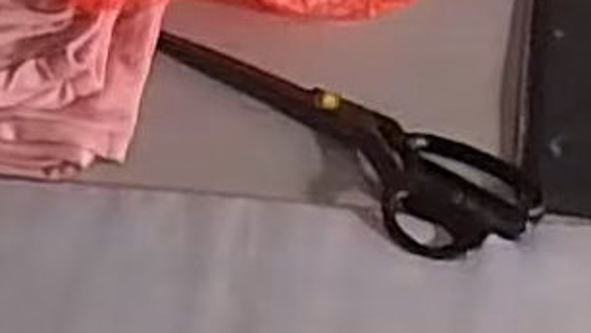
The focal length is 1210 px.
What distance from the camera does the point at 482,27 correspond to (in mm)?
859

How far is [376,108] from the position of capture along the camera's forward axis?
0.789 metres

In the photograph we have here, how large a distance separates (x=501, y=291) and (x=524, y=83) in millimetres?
193

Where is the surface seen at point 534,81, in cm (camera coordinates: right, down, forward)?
(16.0, -5.7, 82.8)

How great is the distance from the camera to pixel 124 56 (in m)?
0.820

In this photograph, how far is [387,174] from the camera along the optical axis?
758mm

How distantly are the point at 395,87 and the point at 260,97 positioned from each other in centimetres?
8.9

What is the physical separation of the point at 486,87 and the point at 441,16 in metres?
0.073

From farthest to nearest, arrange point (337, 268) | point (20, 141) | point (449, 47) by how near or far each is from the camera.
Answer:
point (449, 47)
point (20, 141)
point (337, 268)

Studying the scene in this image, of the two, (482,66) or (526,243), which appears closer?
(526,243)

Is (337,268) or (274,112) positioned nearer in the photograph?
(337,268)

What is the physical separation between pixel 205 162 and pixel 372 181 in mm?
106

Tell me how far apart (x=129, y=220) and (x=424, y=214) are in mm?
174

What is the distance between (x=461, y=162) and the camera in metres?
0.761

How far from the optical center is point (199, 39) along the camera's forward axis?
83.6 cm

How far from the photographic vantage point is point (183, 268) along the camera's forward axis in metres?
0.686

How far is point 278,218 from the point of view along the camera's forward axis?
712mm

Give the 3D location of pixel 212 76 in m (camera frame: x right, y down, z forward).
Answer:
(-0.056, -0.062, 0.819)

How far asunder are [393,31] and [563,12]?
0.127 metres

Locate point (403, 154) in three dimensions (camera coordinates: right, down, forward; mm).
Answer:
(67, -7, 763)

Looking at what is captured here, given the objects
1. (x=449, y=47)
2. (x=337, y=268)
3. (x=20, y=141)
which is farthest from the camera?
(x=449, y=47)

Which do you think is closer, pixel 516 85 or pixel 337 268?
pixel 337 268

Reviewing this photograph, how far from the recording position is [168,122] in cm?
78.6
